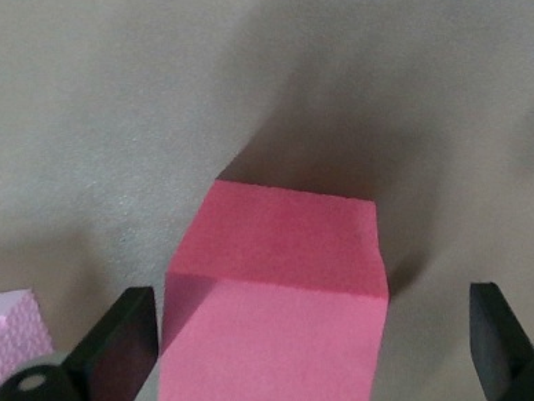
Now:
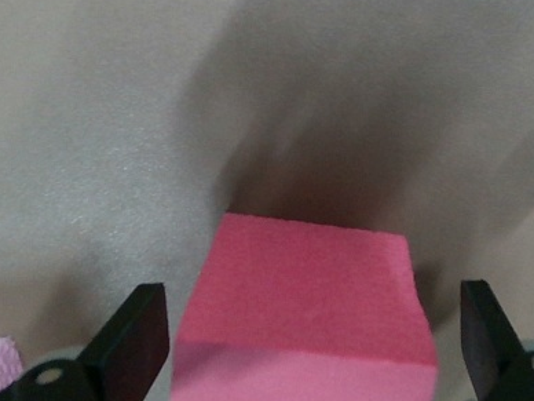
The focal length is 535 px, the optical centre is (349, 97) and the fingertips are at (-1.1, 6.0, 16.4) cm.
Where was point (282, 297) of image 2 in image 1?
[259, 244]
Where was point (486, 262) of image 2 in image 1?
[475, 242]
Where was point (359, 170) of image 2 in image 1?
[357, 152]
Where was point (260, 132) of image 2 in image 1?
[265, 117]
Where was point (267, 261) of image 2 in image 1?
[249, 217]
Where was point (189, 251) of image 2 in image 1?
[189, 214]
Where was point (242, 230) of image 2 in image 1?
[229, 193]
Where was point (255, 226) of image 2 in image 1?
[240, 190]
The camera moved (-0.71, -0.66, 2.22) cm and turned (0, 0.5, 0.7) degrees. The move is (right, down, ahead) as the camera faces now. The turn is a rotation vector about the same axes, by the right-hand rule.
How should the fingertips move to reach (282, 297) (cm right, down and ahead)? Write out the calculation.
Same point in image 1: (259, 244)
Lens distortion: small
Without the rotation = (259, 244) rotated by (0, -0.5, -0.7) degrees = (256, 245)
Disparity in y = 245 - 297 = -52 px
Pixels from centre = 245 - 97 = 148 px
Depth = (focal length * move down - pixels from centre * move ahead) / disparity = (535 * (-0.66) - 148 * 2.22) / (-52) = (-353.1 - 328.56) / (-52) = -681.66 / (-52) = 13.1 cm
Right of the camera = (x - centre x) * depth / focal length = (282 - 349) * 13.1 / 535 = -1.6 cm
Down from the camera = (y - centre y) * depth / focal length = (297 - 97) * 13.1 / 535 = 4.9 cm
Offset = (right, down, depth) - fingertips = (-1.6, 4.9, 13.1) - (-1.1, 6.0, 16.4) = (-0.5, -1.1, -3.3) cm
If I closed now, would that point be between the fingertips? maybe
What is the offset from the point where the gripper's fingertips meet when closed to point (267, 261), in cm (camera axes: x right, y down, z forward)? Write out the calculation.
Same point in image 1: (249, 217)
Lens distortion: small
Without the rotation = (249, 217) rotated by (0, -0.5, -0.7) degrees = (246, 218)
Disparity in y = 218 - 261 = -43 px
Pixels from centre = 218 - 97 = 121 px
Depth = (focal length * move down - pixels from centre * move ahead) / disparity = (535 * (-0.66) - 121 * 2.22) / (-43) = (-353.1 - 268.62) / (-43) = -621.72 / (-43) = 14.5 cm
Right of the camera = (x - centre x) * depth / focal length = (267 - 349) * 14.5 / 535 = -2.2 cm
Down from the camera = (y - centre y) * depth / focal length = (261 - 97) * 14.5 / 535 = 4.4 cm
Offset = (right, down, depth) - fingertips = (-2.2, 4.4, 14.5) - (-1.1, 6.0, 16.4) = (-1.1, -1.6, -1.9) cm
If I closed now, would that point be between the fingertips? maybe
